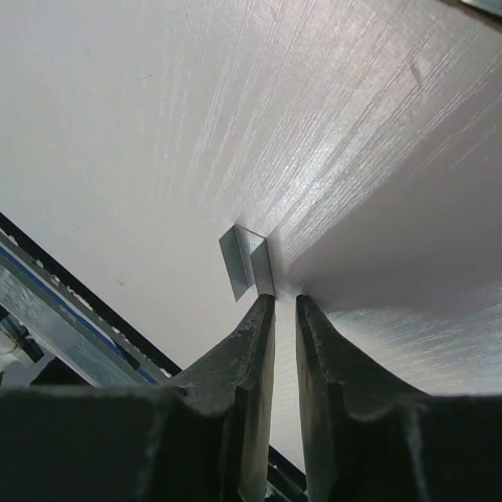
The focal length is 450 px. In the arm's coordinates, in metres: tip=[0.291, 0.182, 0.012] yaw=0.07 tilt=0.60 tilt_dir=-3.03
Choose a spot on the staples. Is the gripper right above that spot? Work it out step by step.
Staples: at (247, 261)
Going straight down, the gripper lands at: (291, 295)
Gap right in the picture ≈ -0.019 m
Gap up in the picture ≈ 0.004 m
Picture right, in the arm's axes = (cos(yaw), sin(yaw)) = (cos(0.07), sin(0.07)) = (0.998, 0.070)
Picture up, in the arm's axes = (-sin(yaw), cos(yaw)) = (-0.070, 0.998)
Move = gap right × picture right + gap up × picture up = -0.019 × (0.998, 0.070) + 0.004 × (-0.070, 0.998) = (-0.019, 0.003) m
Target = tip + move = (0.291, 0.182) + (-0.019, 0.003) = (0.272, 0.185) m
Distance to move = √((-0.019)² + 0.003²) = 0.019 m
Lined up (within 0.02 m)? 0.019 < 0.02, so yes
